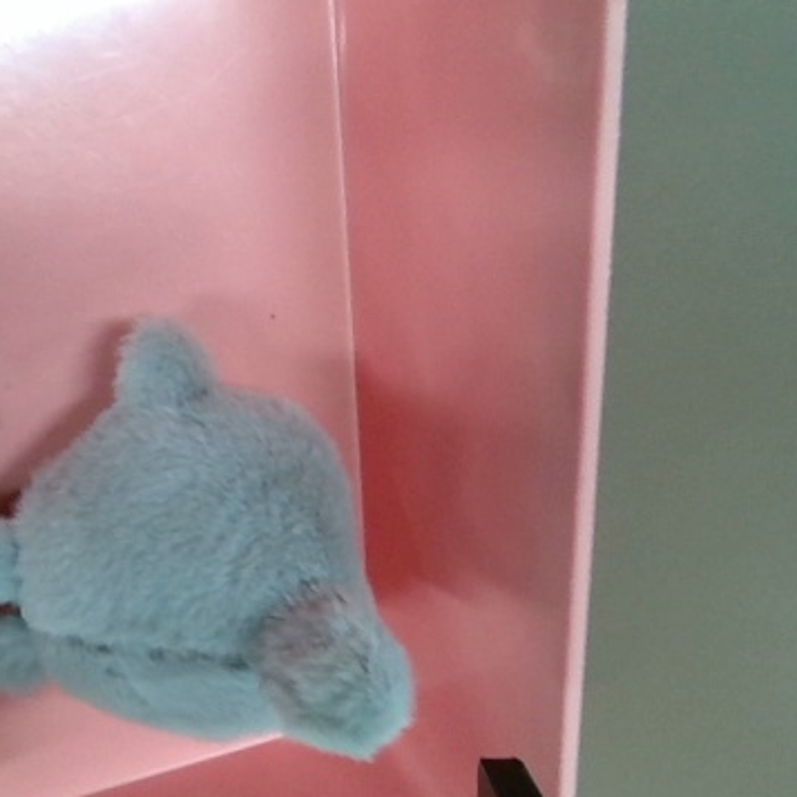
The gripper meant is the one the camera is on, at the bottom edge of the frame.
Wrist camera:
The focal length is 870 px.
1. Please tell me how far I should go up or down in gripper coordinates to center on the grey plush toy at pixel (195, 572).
Up 32 millimeters
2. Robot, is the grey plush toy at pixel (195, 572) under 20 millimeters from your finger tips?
No
